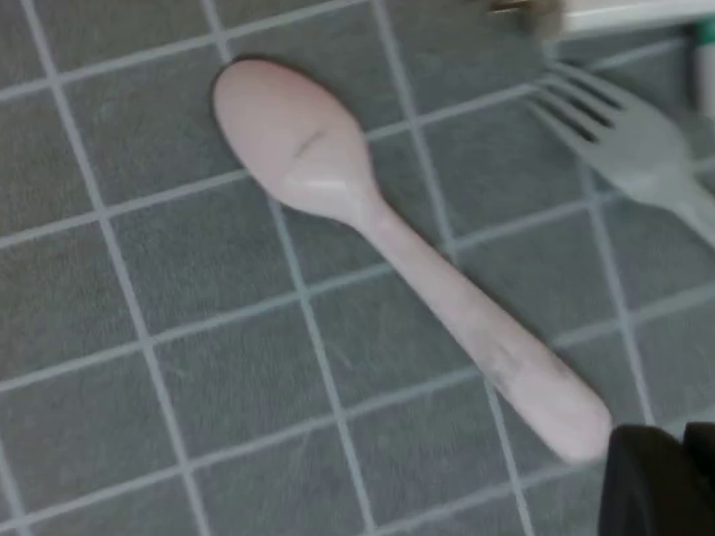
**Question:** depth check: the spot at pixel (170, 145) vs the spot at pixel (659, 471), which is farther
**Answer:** the spot at pixel (170, 145)

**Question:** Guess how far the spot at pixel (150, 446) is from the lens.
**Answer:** 25.1 centimetres

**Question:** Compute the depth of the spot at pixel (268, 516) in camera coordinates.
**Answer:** 25.8 centimetres

